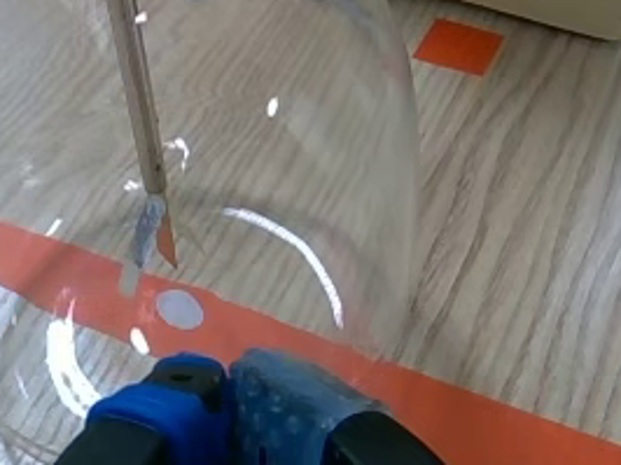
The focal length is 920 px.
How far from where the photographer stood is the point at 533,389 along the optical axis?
0.647 feet

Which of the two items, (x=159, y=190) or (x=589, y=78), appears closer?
(x=159, y=190)

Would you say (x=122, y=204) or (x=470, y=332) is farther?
(x=470, y=332)

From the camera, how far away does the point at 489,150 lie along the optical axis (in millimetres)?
243

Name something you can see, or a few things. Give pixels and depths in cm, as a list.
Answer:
- thin rod (129,59): 12.3 cm

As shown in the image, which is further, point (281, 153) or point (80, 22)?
point (281, 153)

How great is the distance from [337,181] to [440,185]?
0.087 metres

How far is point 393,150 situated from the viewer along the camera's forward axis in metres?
0.163

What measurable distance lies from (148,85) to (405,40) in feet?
0.519

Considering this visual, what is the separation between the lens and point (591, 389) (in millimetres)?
197

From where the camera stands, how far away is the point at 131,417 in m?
0.105

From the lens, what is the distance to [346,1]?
149 millimetres

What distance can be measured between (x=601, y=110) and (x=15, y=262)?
0.557 ft

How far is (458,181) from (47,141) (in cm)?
13.3

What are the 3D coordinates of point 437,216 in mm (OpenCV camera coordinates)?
(29, -3, 229)

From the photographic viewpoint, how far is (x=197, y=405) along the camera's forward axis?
0.111 m

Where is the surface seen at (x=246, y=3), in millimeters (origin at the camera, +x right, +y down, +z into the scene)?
(-9, -31, 132)

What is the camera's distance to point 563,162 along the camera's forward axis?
241mm
